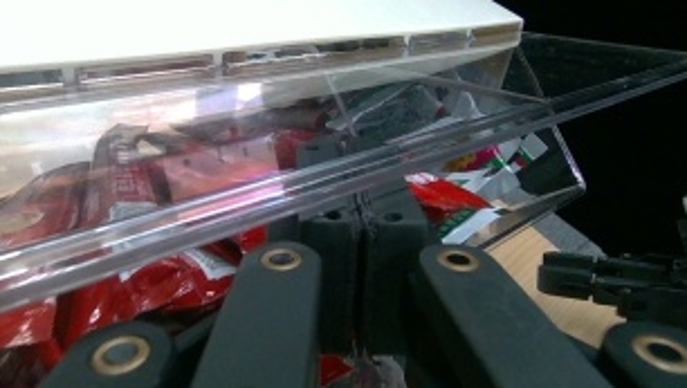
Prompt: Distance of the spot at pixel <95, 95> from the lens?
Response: around 127 millimetres

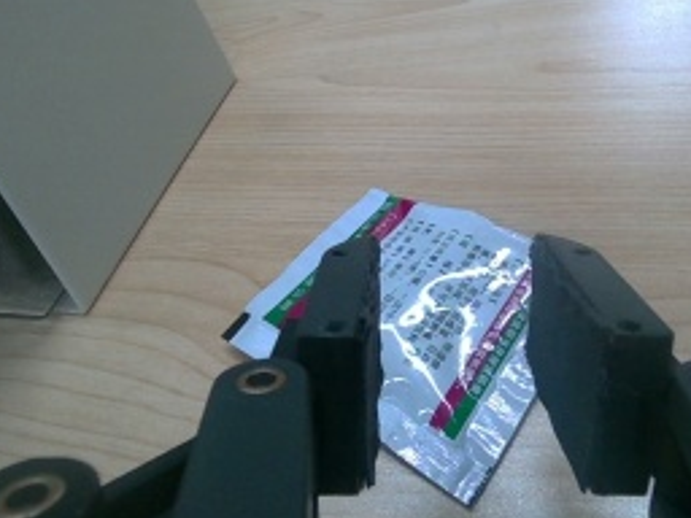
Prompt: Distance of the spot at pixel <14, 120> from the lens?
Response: around 177 millimetres

